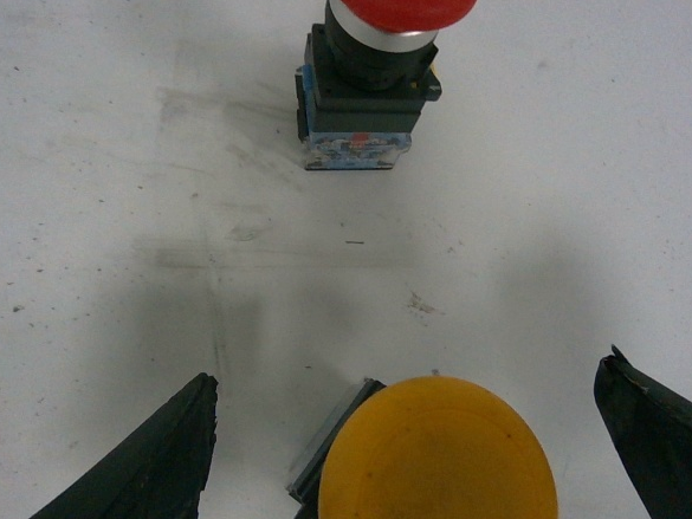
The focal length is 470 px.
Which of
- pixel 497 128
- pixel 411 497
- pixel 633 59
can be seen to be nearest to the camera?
pixel 411 497

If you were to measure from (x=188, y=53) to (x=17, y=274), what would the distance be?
0.309 feet

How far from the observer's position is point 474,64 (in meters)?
0.19

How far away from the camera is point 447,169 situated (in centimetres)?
17.6

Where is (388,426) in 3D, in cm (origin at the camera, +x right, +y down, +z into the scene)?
(0.7, 2.6, 7.2)

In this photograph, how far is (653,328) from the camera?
0.563 feet

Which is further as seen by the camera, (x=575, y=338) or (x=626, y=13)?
(x=626, y=13)

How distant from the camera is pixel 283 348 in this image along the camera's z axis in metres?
0.15

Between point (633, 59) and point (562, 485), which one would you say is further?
point (633, 59)

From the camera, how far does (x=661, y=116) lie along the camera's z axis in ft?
0.67

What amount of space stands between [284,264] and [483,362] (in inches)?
2.89

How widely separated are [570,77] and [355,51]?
0.13 metres

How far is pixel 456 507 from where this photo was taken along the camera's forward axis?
0.07m

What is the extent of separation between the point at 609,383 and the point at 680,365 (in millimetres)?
105

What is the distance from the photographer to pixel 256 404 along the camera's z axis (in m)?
0.14

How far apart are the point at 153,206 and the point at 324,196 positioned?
0.06 m

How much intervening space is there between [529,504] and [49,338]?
132 mm

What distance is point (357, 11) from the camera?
99mm

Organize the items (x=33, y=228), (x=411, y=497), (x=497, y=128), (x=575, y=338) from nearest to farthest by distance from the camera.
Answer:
(x=411, y=497) < (x=33, y=228) < (x=575, y=338) < (x=497, y=128)

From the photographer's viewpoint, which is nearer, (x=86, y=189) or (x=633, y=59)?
(x=86, y=189)

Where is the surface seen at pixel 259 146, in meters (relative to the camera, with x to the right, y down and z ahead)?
(-0.030, -0.040, 0.165)

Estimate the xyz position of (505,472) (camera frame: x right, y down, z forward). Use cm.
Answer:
(2.4, 3.3, 7.1)

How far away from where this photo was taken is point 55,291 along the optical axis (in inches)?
5.49
